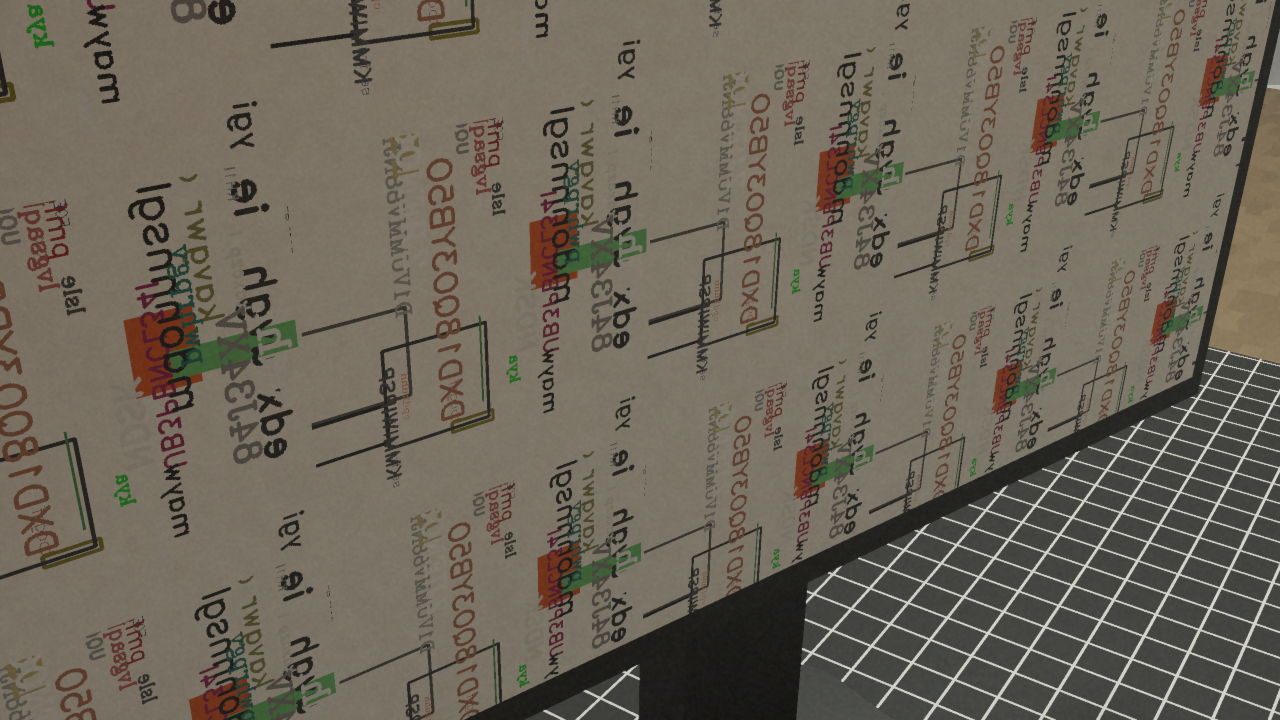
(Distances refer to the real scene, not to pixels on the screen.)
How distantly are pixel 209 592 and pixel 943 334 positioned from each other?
0.832 feet

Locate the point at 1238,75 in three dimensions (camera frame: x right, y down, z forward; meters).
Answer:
(0.227, -0.108, 0.505)

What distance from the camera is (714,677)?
45.7 centimetres

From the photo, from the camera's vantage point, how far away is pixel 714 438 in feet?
1.300

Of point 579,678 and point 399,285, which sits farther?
point 579,678

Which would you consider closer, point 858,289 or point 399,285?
point 399,285

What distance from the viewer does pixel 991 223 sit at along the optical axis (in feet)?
1.452

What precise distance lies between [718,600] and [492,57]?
0.657 feet

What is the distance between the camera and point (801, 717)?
0.580 m

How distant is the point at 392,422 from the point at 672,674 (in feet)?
0.573

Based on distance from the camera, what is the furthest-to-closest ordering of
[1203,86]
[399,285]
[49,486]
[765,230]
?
[1203,86] → [765,230] → [399,285] → [49,486]

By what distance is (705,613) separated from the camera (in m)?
0.425

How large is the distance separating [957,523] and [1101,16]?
363 mm

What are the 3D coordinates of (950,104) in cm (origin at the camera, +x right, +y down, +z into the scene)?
(9.5, -7.8, 40.7)

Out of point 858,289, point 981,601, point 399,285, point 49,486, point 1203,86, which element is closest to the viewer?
point 49,486

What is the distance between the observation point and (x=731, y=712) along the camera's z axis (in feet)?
1.543

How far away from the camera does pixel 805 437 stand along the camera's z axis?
42.3 centimetres

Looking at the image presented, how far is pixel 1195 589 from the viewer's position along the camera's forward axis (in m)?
0.686

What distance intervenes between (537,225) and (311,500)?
0.280 feet

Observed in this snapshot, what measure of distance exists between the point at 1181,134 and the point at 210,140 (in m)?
0.368

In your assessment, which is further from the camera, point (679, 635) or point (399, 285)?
point (679, 635)

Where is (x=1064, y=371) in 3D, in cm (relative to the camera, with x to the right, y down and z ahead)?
(16.1, 0.4, 50.6)

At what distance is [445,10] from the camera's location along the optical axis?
290 millimetres
